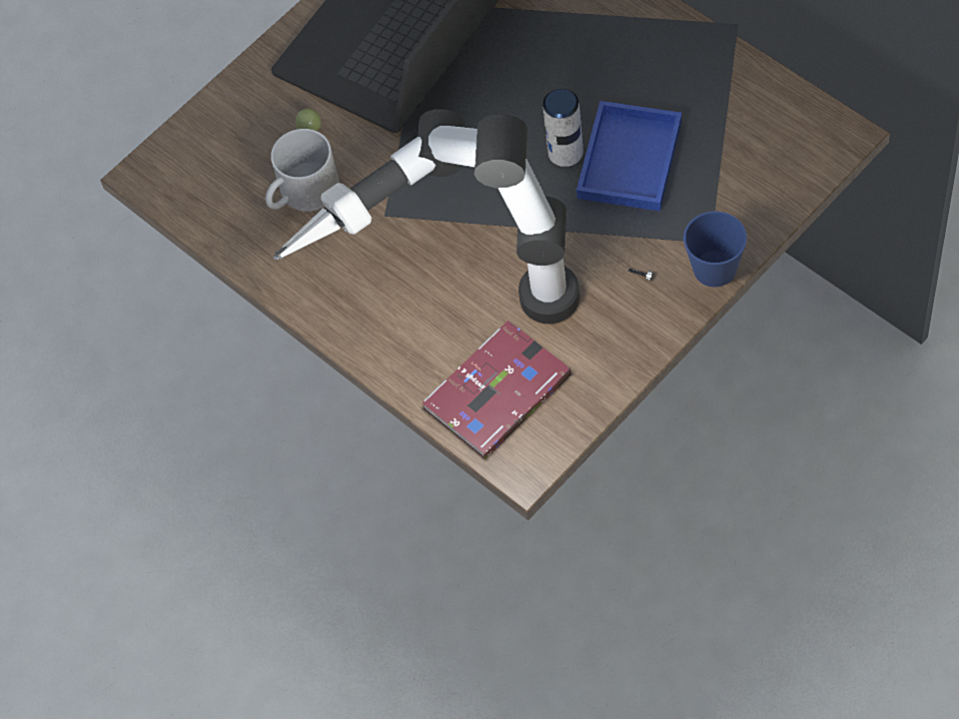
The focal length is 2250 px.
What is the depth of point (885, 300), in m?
4.156
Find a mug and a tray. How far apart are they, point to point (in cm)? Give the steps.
Mug: pixel (302, 170), depth ≈ 342.4 cm
Tray: pixel (629, 156), depth ≈ 338.2 cm
Difference across the image ≈ 49.7 cm
Depth difference = 342.4 - 338.2 = 4.2 cm
Total distance = √(difference across the image² + depth difference²) = √(49.7² + 4.2²) = 49.9 cm
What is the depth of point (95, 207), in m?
4.502
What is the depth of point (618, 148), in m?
3.391
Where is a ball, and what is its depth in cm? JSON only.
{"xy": [308, 120], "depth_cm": 342.8}
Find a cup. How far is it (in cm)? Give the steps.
Location: (714, 247)
Edge pixels: (700, 282), (723, 213)
Apparent span = √((723 - 700)² + (282 - 213)²) = 73 px
Actual span ≈ 10.5 cm
Depth = focal length × actual span / apparent span = 2250 × 10.5 / 73 = 323.6 cm
